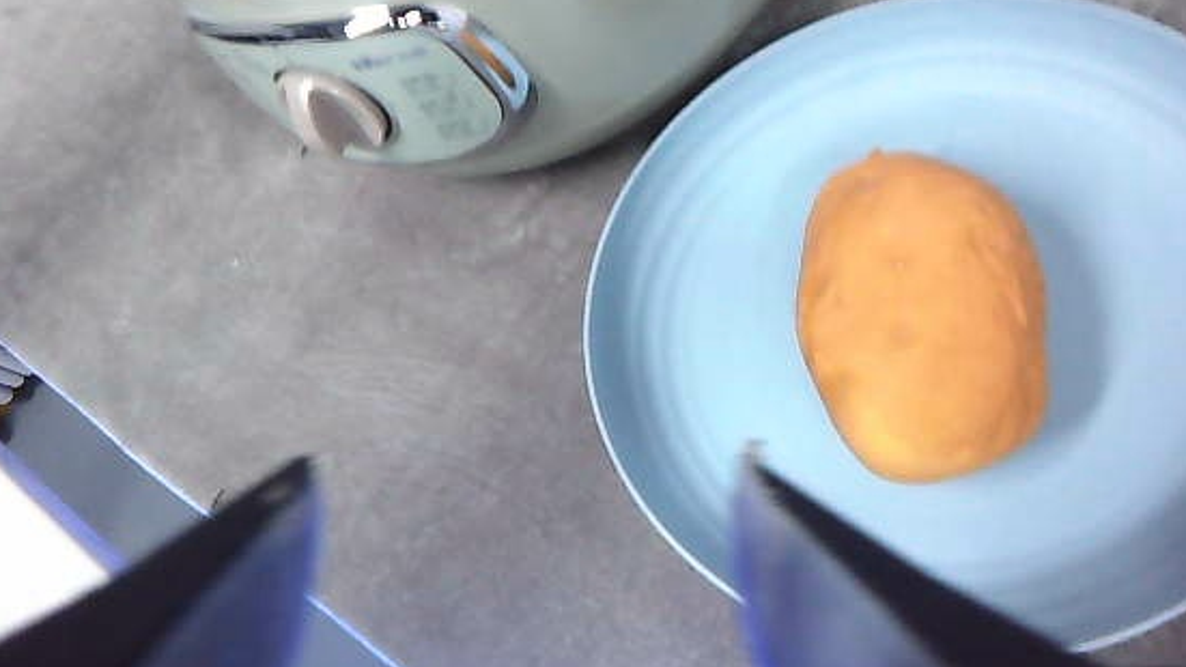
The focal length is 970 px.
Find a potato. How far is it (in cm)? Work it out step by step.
Location: (924, 285)
Edges: (922, 155), (922, 480)
Size in the image = 480 - 155 = 325 px
True size ≈ 8.7 cm
Depth = focal length × true size / size in the image = 970 × 8.7 / 325 = 26.0 cm
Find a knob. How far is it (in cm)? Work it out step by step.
Location: (334, 115)
Edges: (280, 98), (390, 131)
Size in the image = √((390 - 280)² + (131 - 98)²) = 115 px
True size ≈ 3.7 cm
Depth = focal length × true size / size in the image = 970 × 3.7 / 115 = 31.2 cm
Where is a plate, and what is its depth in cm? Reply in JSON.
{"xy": [1062, 97], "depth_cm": 29.4}
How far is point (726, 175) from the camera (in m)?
0.334
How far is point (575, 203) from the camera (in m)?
0.367
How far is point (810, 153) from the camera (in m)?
0.326
